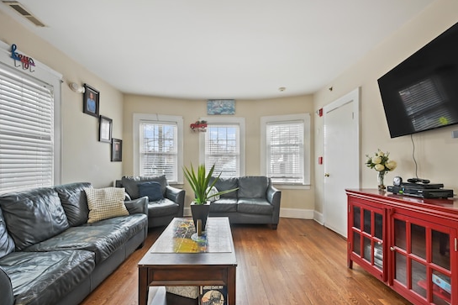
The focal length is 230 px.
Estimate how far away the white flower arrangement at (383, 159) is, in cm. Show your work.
Endpoints: (365, 163), (396, 163)
True span ≈ 32.4 cm
Span in pixels = 396 − 365 = 31 px
Depth = focal length × true span / span in pixels = 230 × 32.4 / 31 = 240.4 cm
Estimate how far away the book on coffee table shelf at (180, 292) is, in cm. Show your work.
Endpoints: (165, 291), (198, 291)
True span ≈ 25.2 cm
Span in pixels = 198 − 165 = 33 px
Depth = focal length × true span / span in pixels = 230 × 25.2 / 33 = 175.6 cm
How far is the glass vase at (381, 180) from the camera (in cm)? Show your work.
Endpoints: (381, 171), (381, 190)
True span ≈ 20.0 cm
Span in pixels = 190 − 171 = 19 px
Depth = focal length × true span / span in pixels = 230 × 20.0 / 19 = 242.1 cm
